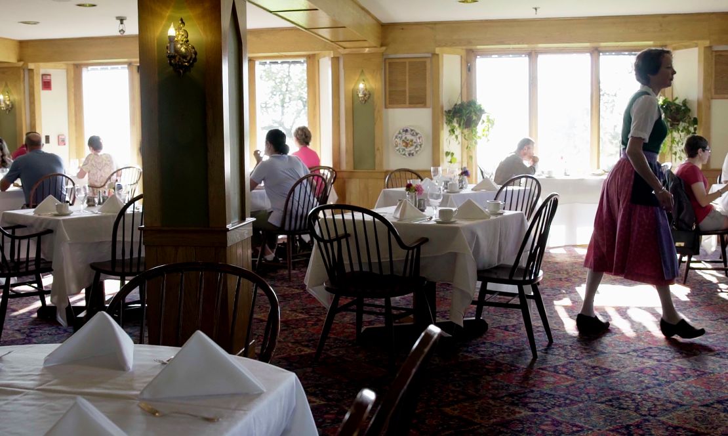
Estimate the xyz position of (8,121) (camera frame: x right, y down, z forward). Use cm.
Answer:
(-527, -143, 1091)

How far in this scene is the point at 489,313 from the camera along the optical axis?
5.00 meters

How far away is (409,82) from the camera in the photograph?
30.9 ft

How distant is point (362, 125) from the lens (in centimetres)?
956

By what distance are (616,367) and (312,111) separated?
22.8 feet

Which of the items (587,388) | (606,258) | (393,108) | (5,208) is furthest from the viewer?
(393,108)

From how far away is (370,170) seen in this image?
376 inches

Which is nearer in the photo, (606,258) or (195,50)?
(195,50)

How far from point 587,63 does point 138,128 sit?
250 inches

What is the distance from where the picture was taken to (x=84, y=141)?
11.0 metres

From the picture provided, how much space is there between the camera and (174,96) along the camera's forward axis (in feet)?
11.7

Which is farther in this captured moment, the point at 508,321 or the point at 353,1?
the point at 353,1

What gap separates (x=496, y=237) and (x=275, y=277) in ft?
8.78

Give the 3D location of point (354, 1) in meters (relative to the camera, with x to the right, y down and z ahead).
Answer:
(-0.10, -2.27, 7.73)

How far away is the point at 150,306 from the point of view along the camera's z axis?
3.79 meters

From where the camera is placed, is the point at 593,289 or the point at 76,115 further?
the point at 76,115

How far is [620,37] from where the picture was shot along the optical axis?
9.01 m

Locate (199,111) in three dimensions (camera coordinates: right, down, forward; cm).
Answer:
(-80, -51, 357)

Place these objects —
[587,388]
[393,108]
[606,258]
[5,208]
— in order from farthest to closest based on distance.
[393,108] > [5,208] > [606,258] > [587,388]

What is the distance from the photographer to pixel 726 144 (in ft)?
29.3

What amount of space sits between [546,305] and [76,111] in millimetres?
8277

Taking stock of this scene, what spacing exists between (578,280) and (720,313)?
1.44 metres

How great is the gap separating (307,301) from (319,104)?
199 inches
